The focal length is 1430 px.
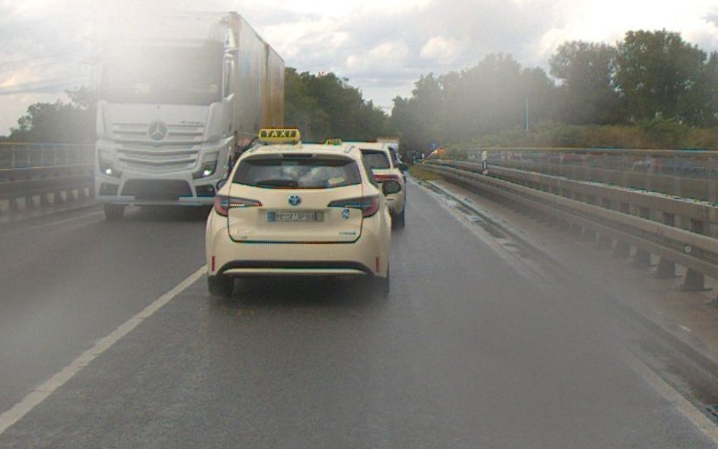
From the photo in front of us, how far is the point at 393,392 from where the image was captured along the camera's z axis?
8600 mm

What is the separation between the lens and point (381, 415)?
26.2ft

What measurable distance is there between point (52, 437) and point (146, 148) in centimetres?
2112

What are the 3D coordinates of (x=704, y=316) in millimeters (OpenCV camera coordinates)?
(2771, 710, 11431)

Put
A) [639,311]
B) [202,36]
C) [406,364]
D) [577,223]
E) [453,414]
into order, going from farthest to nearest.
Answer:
[202,36] > [577,223] > [639,311] > [406,364] > [453,414]

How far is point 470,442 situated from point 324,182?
5846mm

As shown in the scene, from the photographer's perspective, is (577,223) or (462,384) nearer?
(462,384)

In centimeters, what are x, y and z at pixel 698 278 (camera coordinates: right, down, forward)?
(326, 50, 1365)

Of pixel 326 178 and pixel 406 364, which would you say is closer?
pixel 406 364

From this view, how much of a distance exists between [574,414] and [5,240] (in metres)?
14.7

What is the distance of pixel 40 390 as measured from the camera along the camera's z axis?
8.68 m

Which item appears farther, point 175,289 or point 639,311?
point 175,289

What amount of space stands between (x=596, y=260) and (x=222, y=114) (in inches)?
503

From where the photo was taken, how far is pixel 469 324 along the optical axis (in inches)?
458

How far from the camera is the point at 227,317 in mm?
12618

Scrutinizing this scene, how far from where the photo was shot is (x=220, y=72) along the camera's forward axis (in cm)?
2950

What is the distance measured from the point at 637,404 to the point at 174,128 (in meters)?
20.8

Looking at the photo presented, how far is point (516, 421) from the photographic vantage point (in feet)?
25.5

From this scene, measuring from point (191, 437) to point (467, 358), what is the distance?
10.3ft

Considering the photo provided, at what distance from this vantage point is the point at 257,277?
13.0 m

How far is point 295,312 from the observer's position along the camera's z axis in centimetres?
1283

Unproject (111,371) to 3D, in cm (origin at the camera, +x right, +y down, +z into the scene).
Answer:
(-159, 90, 934)

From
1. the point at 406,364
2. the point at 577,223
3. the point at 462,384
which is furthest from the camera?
the point at 577,223
